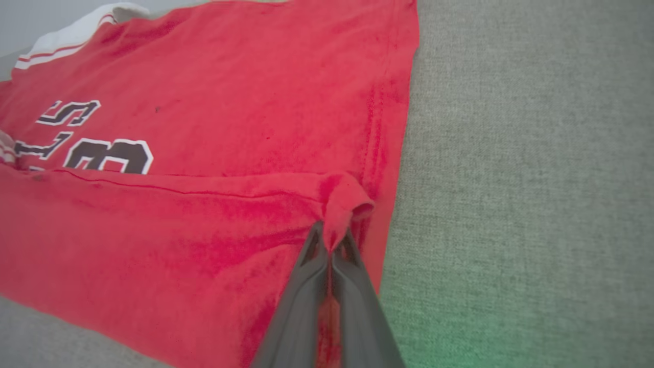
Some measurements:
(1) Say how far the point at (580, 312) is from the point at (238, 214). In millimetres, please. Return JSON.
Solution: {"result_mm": 140}
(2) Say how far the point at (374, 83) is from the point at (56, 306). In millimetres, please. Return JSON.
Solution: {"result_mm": 206}
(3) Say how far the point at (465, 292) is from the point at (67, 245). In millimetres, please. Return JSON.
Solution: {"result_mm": 205}
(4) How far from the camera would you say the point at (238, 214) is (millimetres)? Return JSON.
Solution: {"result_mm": 118}
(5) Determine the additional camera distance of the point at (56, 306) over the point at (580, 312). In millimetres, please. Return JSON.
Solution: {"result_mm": 41}
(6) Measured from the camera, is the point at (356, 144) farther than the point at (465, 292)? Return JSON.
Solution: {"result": true}
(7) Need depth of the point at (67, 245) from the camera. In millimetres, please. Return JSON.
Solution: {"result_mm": 137}
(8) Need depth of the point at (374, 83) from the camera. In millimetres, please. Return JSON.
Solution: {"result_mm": 133}
